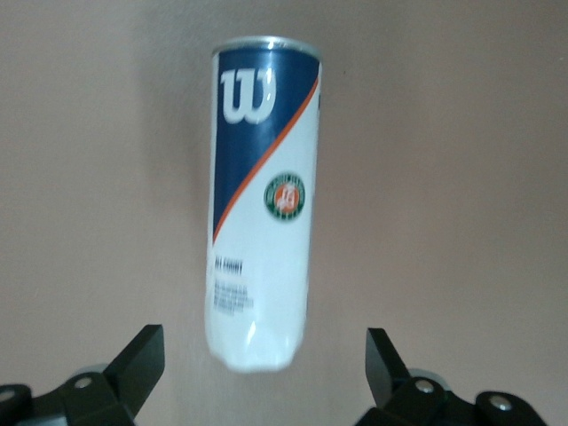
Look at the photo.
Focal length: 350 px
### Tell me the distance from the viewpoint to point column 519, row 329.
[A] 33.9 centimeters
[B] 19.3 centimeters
[A]

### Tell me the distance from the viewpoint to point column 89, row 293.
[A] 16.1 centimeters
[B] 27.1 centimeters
[B]

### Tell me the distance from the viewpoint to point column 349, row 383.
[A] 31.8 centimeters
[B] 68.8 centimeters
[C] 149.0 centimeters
[A]

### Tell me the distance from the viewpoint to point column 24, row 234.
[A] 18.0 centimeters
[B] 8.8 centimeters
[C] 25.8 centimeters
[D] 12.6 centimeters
[C]

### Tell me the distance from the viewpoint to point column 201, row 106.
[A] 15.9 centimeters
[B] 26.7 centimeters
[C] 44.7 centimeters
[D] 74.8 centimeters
[B]

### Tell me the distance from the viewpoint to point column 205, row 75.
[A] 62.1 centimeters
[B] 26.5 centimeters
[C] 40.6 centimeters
[B]

